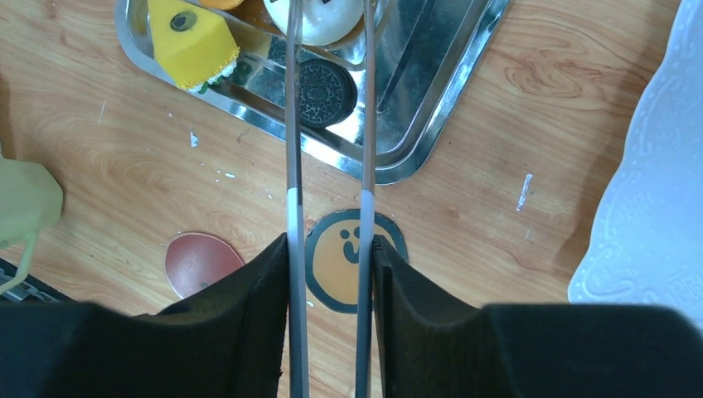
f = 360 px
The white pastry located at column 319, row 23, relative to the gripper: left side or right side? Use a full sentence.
To grasp the white pastry located at column 319, row 23, the jaws have to slide left.
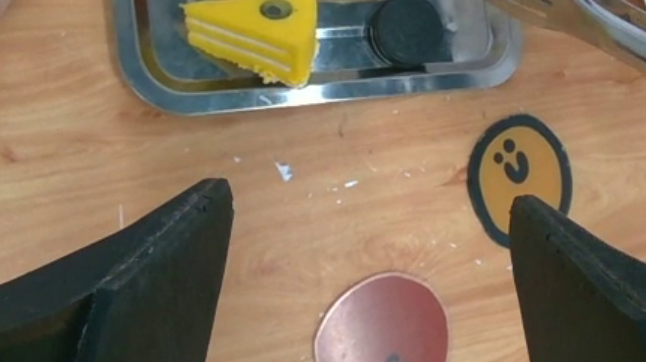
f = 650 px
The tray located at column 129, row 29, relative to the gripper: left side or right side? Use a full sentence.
To grasp the tray located at column 129, row 29, the jaws have to slide left.
